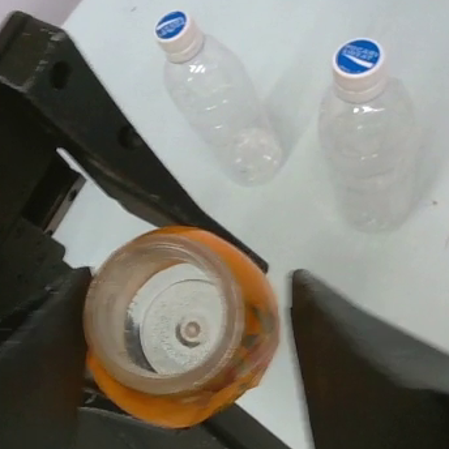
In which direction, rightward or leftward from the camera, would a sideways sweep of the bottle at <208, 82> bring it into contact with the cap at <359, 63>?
Rightward.
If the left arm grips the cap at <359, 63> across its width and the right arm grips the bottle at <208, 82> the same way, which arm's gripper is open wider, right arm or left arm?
Right arm.
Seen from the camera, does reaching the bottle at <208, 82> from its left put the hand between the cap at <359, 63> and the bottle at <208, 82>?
No.
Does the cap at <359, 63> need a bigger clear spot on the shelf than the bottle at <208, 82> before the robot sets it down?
No.
